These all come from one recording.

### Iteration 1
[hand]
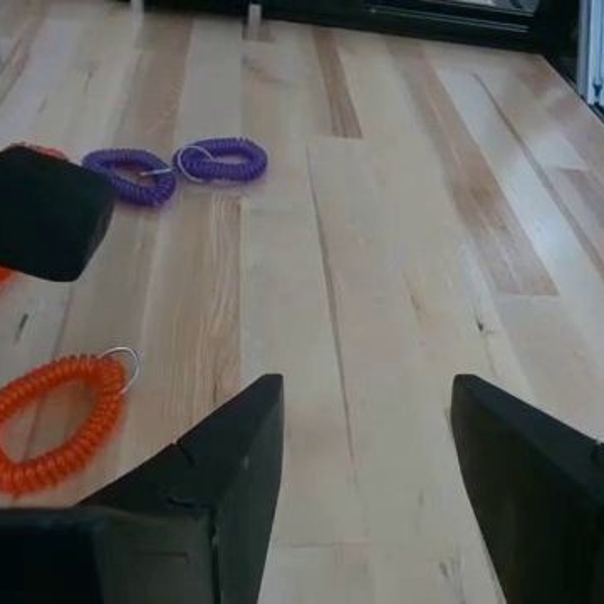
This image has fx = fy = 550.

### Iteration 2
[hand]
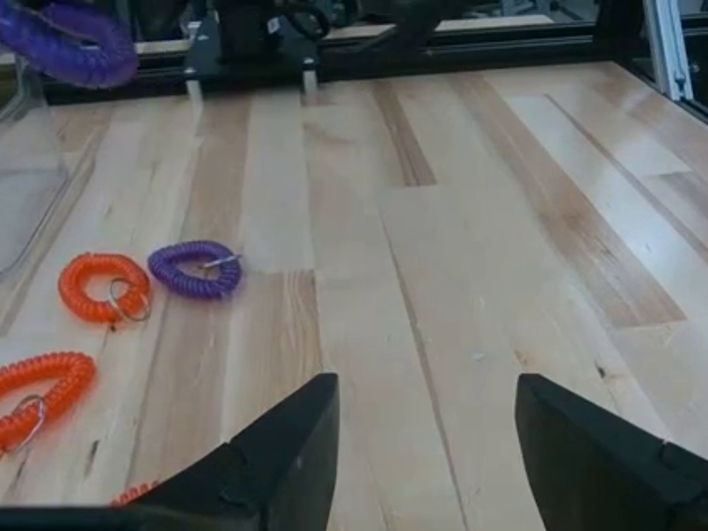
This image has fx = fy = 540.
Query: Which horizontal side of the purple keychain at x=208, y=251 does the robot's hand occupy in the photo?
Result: right
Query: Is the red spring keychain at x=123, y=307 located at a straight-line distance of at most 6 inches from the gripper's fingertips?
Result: no
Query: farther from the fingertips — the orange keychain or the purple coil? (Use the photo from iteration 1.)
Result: the purple coil
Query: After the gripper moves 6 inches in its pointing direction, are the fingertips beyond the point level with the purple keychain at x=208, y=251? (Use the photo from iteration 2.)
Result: no
